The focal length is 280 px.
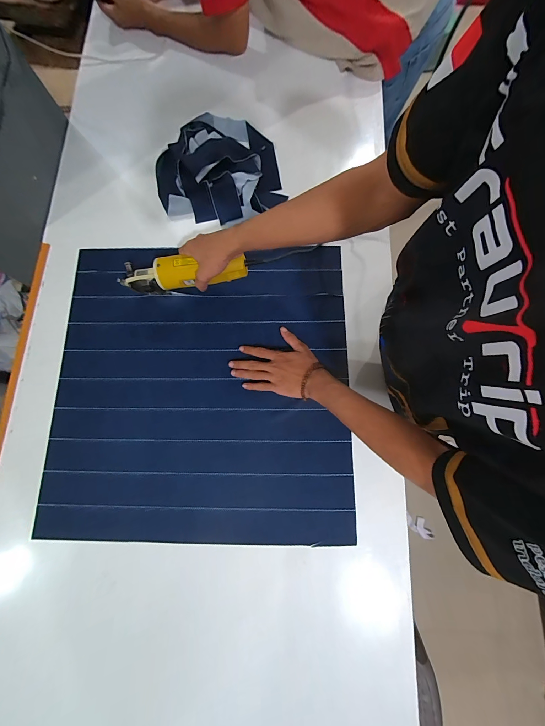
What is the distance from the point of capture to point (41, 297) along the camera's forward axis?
2.041ft

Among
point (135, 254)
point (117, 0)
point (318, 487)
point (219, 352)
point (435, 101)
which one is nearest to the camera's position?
point (435, 101)

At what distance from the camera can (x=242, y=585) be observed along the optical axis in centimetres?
94.0

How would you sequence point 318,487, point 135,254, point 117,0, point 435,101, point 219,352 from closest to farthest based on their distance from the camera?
point 435,101 < point 318,487 < point 219,352 < point 135,254 < point 117,0

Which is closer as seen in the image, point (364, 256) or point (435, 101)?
point (435, 101)

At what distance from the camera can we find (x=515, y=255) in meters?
0.20

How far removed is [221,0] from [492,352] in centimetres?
92.1

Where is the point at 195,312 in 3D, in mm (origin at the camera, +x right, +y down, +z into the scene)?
(-163, -106, 598)

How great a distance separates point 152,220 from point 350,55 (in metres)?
0.63

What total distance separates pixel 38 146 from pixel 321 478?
935mm

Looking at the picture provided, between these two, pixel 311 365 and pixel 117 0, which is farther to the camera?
pixel 117 0

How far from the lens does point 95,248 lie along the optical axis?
0.65 meters

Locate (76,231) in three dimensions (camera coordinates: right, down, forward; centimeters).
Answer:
(-45.0, -30.3, 65.3)

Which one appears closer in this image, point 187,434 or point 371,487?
point 187,434

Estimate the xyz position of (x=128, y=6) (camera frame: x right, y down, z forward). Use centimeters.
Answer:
(-37.0, -91.5, 72.6)

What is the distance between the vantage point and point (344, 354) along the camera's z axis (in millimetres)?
578

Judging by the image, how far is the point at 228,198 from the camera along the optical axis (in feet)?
2.09

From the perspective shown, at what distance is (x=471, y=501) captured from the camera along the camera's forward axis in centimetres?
27.9

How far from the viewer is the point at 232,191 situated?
0.64 m

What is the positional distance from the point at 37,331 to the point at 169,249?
1.089 feet

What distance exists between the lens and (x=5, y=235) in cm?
68.7

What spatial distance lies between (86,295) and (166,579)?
0.87m

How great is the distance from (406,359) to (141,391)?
1.585 feet
